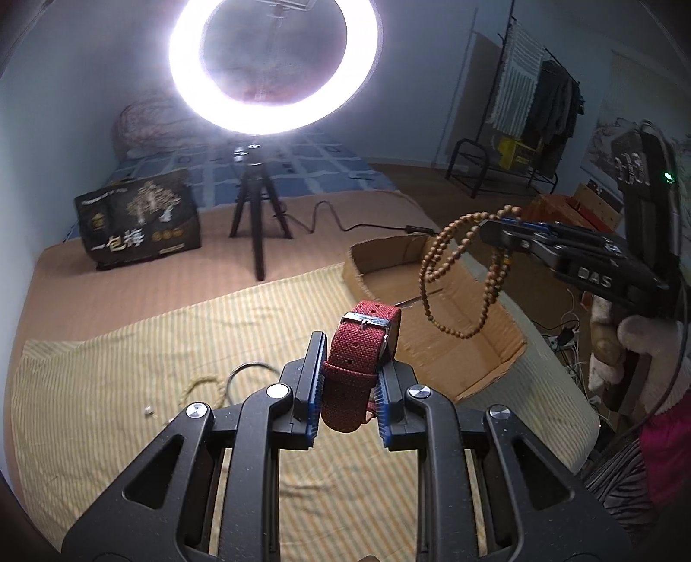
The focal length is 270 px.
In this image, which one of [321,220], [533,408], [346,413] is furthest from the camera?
[321,220]

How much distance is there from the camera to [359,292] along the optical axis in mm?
353

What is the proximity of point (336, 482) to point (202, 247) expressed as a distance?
427mm

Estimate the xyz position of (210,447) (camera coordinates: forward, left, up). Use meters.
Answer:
(0.061, 0.041, -0.054)

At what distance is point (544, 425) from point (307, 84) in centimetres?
57.4

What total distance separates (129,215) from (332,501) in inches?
19.34

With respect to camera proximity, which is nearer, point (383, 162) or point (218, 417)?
point (218, 417)

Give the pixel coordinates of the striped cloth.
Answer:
(130, 389)

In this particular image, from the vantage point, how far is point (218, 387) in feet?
0.851

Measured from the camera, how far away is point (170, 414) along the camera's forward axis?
219 mm

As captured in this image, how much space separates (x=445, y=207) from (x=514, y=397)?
4.591 ft

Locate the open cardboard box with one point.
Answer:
(497, 346)

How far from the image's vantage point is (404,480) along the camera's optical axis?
0.701 feet

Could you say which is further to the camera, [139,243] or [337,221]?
[337,221]

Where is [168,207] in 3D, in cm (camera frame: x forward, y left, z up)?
(36.0, 29.3, 10.7)

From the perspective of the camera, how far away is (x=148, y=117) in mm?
679

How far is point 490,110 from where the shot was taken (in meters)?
1.428

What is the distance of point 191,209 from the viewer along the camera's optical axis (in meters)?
0.380

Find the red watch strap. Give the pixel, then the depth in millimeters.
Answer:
(359, 363), 96 millimeters

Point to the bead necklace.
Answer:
[458, 281]

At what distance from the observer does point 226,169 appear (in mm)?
726
